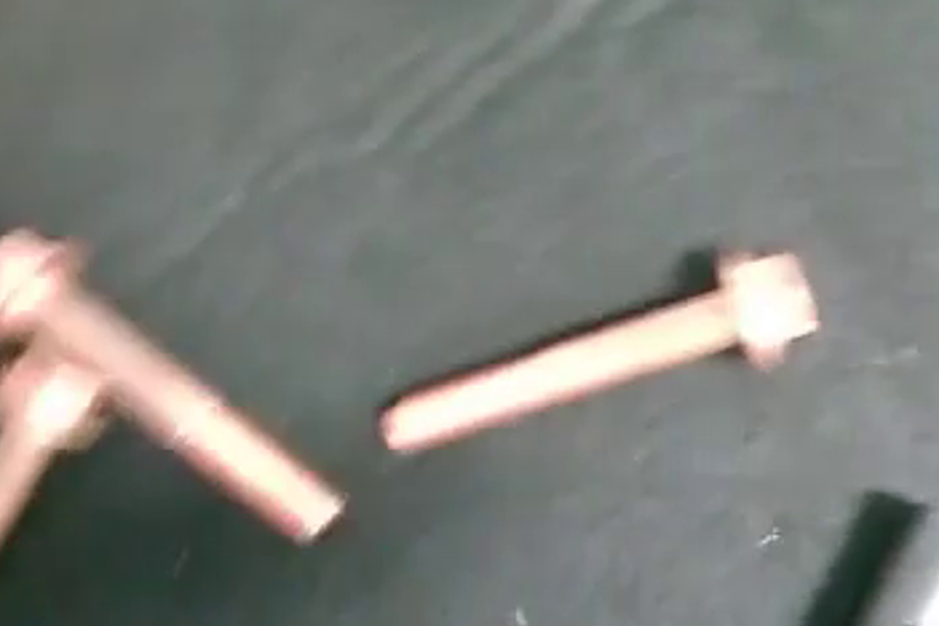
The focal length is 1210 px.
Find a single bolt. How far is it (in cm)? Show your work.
Position in the image: (603, 359)
Opposite edges: (411, 391), (811, 294)
Size in pixels = √((811 − 411)² + (391 − 294)²) = 412 px
Real size ≈ 7.4 cm
Distance from the camera = focal length × real size ÷ size in pixels = 1210 × 7.4 ÷ 412 = 21.7 cm
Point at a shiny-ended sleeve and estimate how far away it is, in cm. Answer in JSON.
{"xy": [892, 579], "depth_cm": 20.6}
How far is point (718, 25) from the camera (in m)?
0.21
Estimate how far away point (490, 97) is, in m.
0.22
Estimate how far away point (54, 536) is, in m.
0.23
